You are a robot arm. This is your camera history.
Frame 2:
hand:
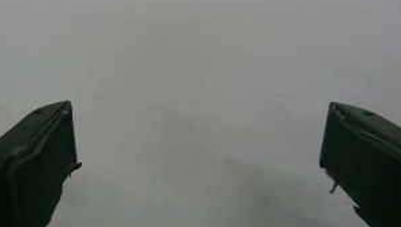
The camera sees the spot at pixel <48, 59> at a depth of 6.0 inches.
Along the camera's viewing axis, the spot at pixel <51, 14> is 6.6 inches out.
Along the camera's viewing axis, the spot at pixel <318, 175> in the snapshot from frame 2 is 5.4 inches out.
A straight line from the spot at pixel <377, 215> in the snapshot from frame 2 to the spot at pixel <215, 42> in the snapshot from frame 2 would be 4.6 inches long.
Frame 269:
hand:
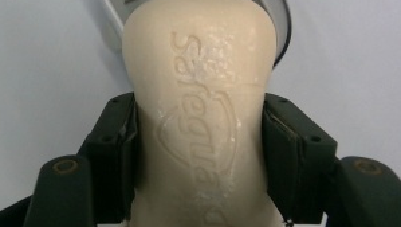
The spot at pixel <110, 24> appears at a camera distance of 7.9 inches.
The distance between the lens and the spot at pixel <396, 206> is 2.3 inches.
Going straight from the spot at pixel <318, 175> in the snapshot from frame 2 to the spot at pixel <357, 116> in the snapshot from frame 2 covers 2.4 inches.
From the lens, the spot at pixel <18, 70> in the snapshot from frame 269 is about 7.6 inches away.
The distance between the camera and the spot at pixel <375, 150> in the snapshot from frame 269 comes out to 8.7 inches.
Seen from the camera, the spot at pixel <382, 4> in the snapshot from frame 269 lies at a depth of 8.9 inches.
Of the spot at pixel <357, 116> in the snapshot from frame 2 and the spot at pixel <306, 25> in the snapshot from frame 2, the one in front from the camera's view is the spot at pixel <357, 116> in the snapshot from frame 2.
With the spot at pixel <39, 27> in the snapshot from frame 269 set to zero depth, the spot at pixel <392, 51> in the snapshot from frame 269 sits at 1.2 inches.
